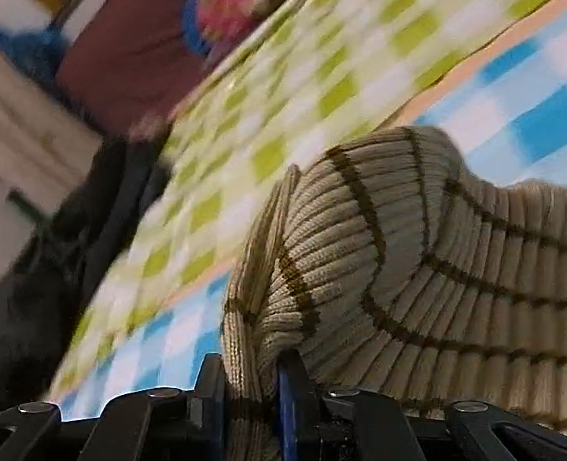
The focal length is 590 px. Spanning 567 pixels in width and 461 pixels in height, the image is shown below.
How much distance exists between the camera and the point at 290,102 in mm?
721

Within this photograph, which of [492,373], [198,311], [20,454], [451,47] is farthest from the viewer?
[198,311]

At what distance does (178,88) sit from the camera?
2.136 m

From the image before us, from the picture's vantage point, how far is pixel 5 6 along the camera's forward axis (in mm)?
2139

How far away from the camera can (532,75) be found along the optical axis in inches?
15.37

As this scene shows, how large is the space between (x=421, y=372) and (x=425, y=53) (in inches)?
17.32

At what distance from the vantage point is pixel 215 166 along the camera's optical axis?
30.90 inches

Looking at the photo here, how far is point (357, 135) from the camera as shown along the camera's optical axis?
21.01 inches

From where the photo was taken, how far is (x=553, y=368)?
0.534 feet

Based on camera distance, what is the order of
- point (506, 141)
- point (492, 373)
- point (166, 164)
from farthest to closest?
1. point (166, 164)
2. point (506, 141)
3. point (492, 373)

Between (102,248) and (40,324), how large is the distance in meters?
0.164

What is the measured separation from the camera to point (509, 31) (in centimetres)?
44.6

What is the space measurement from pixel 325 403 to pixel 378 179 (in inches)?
2.55

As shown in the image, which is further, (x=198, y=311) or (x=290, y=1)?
(x=290, y=1)

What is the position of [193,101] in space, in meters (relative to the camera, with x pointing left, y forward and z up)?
(0.189, 1.204, 0.270)

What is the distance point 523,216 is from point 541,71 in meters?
0.258

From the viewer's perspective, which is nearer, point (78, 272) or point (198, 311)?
point (198, 311)

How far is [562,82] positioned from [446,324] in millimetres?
281

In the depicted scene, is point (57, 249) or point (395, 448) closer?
point (395, 448)

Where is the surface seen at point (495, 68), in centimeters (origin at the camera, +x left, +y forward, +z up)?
(-16.8, 43.0, 12.7)

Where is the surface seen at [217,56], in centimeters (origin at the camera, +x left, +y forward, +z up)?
(21.2, 185.0, 56.8)

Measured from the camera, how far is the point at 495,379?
158 mm
